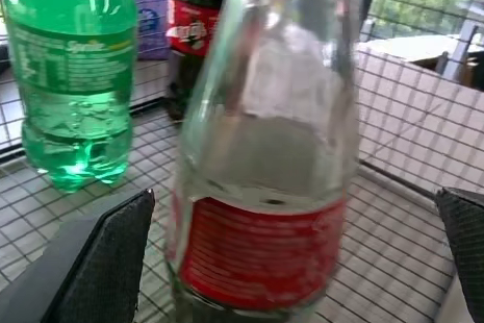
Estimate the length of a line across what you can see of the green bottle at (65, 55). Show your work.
Physical span: about 6.2 cm
Edges: (11, 63), (136, 45)
Span in pixels = sqrt((136 - 11)^2 + (63 - 45)^2) = 126 px
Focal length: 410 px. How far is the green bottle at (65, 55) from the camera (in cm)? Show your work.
Depth = focal length * physical span / span in pixels = 410 * 6.2 / 126 = 20.2 cm
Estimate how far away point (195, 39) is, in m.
0.277
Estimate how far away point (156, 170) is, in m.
0.271
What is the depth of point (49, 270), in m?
0.063
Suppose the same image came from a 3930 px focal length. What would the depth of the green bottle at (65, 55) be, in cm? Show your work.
Depth = focal length * physical span / span in pixels = 3930 * 6.2 / 126 = 193.4 cm
